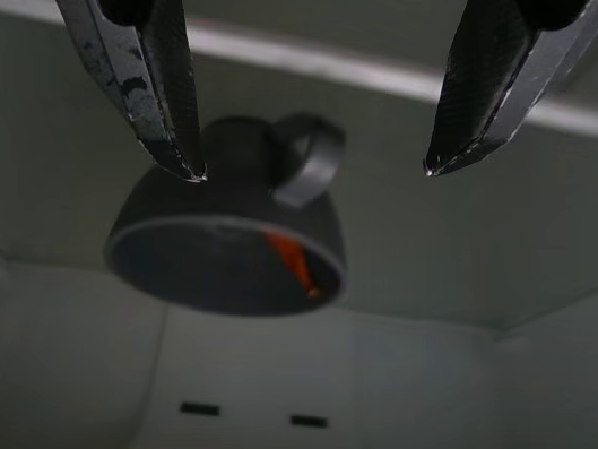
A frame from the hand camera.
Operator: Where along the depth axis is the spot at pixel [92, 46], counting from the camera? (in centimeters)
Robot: 6.6 cm
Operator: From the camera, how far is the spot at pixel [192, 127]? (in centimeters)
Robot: 9.1 cm
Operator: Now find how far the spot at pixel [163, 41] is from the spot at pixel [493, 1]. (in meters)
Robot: 0.055 m
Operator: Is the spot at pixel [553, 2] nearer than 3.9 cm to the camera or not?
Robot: no
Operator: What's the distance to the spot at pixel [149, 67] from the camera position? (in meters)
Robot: 0.070 m
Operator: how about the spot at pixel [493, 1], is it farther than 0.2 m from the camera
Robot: no
